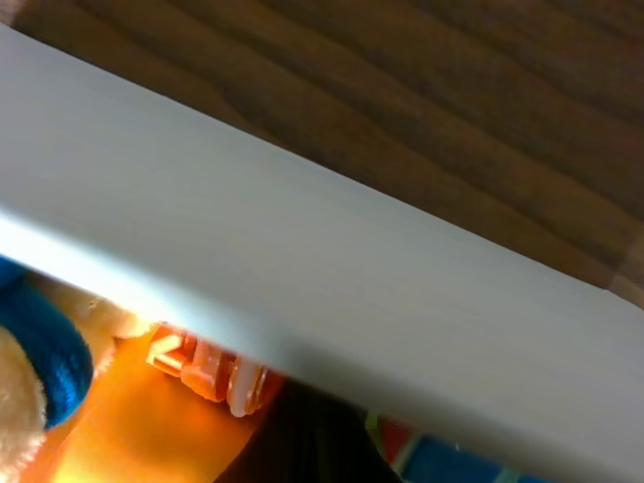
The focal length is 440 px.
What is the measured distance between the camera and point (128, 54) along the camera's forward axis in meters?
0.116

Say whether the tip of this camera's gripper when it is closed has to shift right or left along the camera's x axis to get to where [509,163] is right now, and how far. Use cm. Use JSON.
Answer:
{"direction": "right", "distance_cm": 5.4}

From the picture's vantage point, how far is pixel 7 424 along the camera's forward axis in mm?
69

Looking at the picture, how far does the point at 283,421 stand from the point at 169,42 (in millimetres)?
100

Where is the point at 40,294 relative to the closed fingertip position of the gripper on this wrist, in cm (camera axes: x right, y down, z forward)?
(-5.0, -2.4, -1.4)

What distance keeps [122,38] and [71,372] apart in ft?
0.287

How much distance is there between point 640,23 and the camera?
111 millimetres

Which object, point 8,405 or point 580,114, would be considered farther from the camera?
point 580,114

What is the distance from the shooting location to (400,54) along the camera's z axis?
11.4cm

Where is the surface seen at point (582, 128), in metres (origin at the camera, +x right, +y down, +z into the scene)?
(0.070, -0.030, 0.117)

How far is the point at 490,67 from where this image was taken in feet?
0.376

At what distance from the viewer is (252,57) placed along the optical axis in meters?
0.115

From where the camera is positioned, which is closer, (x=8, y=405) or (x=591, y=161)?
(x=8, y=405)

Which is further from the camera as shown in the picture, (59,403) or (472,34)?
(472,34)

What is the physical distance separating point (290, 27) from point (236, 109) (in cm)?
2.6

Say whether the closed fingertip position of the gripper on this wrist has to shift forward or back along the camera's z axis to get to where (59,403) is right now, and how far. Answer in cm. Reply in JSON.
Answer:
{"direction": "back", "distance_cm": 1.8}

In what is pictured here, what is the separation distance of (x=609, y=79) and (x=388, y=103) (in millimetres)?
57

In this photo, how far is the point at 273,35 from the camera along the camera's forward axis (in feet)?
0.374

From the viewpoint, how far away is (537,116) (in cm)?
11.7

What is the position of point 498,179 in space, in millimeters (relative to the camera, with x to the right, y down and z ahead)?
(48, -17, 121)

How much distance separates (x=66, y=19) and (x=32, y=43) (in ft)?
0.037

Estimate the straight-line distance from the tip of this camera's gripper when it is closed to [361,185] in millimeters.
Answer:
58

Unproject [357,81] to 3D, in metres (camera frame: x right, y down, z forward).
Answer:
(0.009, -0.043, 0.116)

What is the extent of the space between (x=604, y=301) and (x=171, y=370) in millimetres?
119

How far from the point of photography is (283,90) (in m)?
0.117
